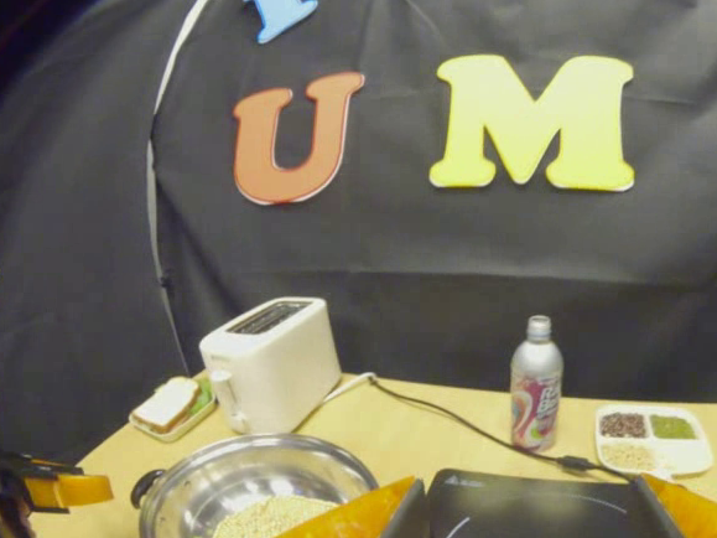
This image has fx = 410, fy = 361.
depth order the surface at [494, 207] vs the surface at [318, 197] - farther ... The surface at [318, 197].
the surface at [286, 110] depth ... 0.81 m.
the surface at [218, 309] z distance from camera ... 0.99 m.
